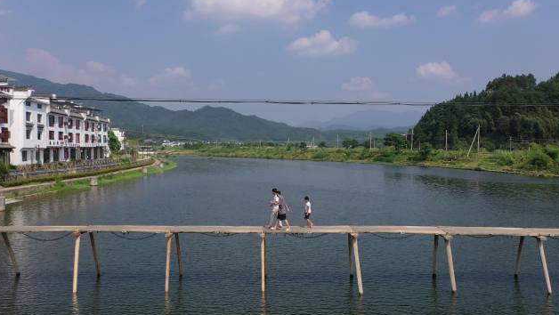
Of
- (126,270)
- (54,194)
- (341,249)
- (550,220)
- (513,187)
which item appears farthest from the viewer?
(513,187)

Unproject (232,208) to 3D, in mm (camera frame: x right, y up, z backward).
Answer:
(-5592, -6134, -54525)

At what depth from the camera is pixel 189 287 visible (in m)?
26.3

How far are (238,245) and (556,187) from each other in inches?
2575

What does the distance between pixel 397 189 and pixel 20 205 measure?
54593mm

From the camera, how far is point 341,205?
57456mm

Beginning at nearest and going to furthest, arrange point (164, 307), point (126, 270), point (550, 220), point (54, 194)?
1. point (164, 307)
2. point (126, 270)
3. point (550, 220)
4. point (54, 194)

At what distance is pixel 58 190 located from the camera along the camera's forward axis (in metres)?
64.4

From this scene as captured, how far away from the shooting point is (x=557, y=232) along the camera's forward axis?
2546cm

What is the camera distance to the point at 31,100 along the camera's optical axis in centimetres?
7450

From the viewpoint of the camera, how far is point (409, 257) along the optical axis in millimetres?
32366

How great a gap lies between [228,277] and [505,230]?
16551 millimetres

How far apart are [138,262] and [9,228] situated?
833cm

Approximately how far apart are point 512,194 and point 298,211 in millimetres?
36200

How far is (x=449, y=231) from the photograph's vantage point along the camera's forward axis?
2583 cm

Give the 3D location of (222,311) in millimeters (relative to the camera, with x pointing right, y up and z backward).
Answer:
(-2882, -7758, -22821)

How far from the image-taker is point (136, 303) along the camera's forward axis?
2377 cm

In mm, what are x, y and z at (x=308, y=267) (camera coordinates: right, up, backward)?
(1904, -7232, -29859)

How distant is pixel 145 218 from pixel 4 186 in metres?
21.3

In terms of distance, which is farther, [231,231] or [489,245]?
[489,245]

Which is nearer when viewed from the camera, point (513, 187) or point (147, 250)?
point (147, 250)

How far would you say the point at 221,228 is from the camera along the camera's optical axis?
2591 centimetres

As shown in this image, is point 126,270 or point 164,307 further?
point 126,270
